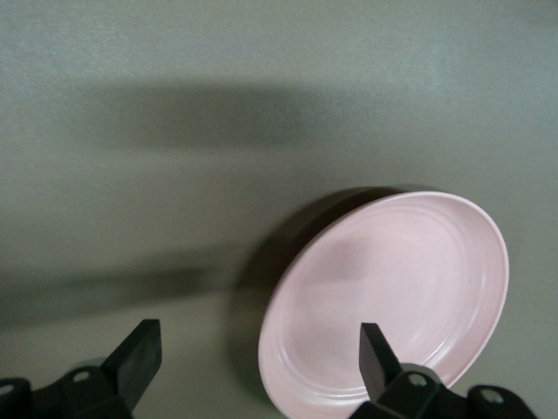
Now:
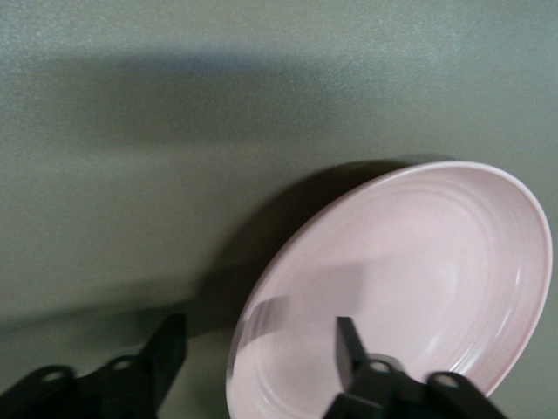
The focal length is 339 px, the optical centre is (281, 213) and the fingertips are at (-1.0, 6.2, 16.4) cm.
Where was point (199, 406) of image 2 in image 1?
[229, 358]
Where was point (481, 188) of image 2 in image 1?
[456, 213]
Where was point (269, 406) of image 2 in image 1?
[285, 370]
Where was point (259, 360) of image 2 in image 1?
[280, 332]
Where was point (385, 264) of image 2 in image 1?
[380, 265]
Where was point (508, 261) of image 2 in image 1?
[476, 271]
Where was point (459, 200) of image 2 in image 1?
[438, 220]
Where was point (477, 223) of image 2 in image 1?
[453, 240]
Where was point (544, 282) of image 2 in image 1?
[503, 290]
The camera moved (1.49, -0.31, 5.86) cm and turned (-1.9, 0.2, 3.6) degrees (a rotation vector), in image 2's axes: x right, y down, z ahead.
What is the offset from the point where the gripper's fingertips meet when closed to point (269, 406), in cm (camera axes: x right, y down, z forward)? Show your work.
Match in image 1: (285, 370)
Lens distortion: small
Corrected for the turn = (285, 370) rotated by (1.9, -0.2, -3.6) degrees = (293, 356)
Parallax in y = 356 - 406 = -50 px
Pixels from centre = 356 - 213 = 143 px
Depth = (focal length × move down - pixels from centre × move ahead) / parallax = (339 × (-0.31) - 143 × 5.86) / (-50) = (-105.09 - 837.98) / (-50) = -943.07 / (-50) = 18.9 cm
Right of the camera = (x - centre x) × depth / focal length = (269 - 281) × 18.9 / 339 = -0.7 cm
Down from the camera = (y - centre y) × depth / focal length = (406 - 213) × 18.9 / 339 = 10.8 cm
Offset = (right, down, depth) - fingertips = (-0.7, 10.8, 18.9) - (-1.0, 6.2, 16.4) = (0.3, 4.6, 2.5) cm
If I closed now, would that point be between the fingertips? no
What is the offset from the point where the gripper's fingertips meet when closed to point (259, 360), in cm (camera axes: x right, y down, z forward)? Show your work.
Match in image 1: (280, 332)
Lens distortion: small
Corrected for the turn = (280, 332) rotated by (1.9, -0.2, -3.6) degrees = (286, 319)
Parallax in y = 319 - 360 = -41 px
Pixels from centre = 319 - 213 = 106 px
Depth = (focal length × move down - pixels from centre × move ahead) / parallax = (339 × (-0.31) - 106 × 5.86) / (-41) = (-105.09 - 621.16) / (-41) = -726.25 / (-41) = 17.7 cm
Right of the camera = (x - centre x) × depth / focal length = (259 - 281) × 17.7 / 339 = -1.1 cm
Down from the camera = (y - centre y) × depth / focal length = (360 - 213) × 17.7 / 339 = 7.7 cm
Offset = (right, down, depth) - fingertips = (-1.1, 7.7, 17.7) - (-1.0, 6.2, 16.4) = (-0.1, 1.5, 1.3) cm
If I closed now, would that point be between the fingertips? maybe
